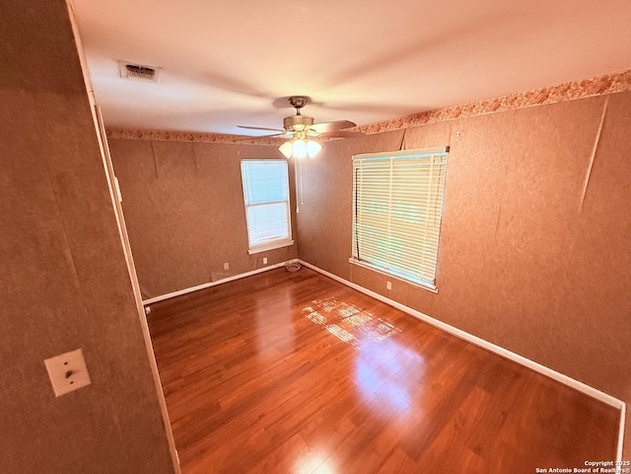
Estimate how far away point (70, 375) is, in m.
0.721
